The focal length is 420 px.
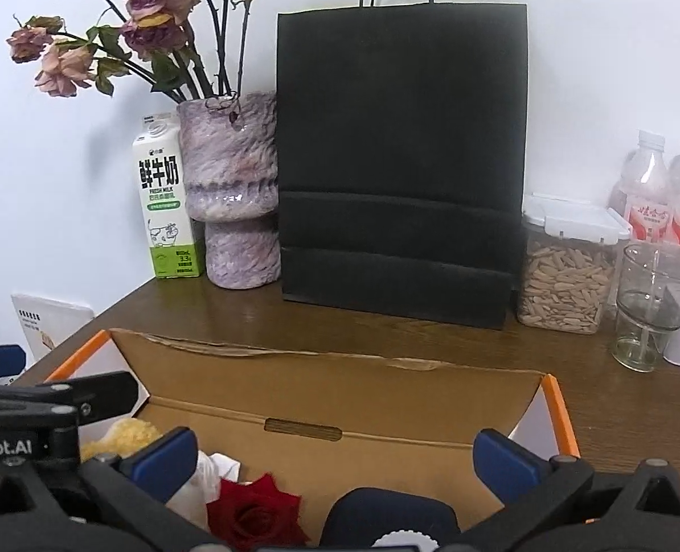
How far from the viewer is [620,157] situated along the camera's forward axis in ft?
1.34

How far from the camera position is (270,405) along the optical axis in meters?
0.30

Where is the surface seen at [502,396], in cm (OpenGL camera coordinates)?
(10.4, -7.4, -24.8)

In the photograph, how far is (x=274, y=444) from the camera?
28.2 cm

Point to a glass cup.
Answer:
[647, 308]

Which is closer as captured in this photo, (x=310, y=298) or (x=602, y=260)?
(x=602, y=260)

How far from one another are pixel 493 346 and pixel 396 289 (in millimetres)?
118

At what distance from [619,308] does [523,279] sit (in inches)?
4.16

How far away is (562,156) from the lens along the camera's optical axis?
1.425 feet

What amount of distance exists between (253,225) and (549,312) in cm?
34.9

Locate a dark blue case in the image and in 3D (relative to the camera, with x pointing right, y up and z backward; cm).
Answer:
[390,513], at (2.7, -12.3, -19.7)

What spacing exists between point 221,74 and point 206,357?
11.91 inches

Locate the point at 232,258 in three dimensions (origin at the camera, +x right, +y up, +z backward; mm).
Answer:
(-132, 24, -510)

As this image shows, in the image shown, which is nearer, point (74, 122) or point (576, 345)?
point (576, 345)

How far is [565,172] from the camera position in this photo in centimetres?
44.0

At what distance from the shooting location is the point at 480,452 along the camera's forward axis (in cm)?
12.1

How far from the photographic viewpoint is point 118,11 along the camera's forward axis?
0.38 m

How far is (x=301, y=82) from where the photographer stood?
1.315ft

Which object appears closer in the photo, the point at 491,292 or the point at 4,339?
the point at 491,292
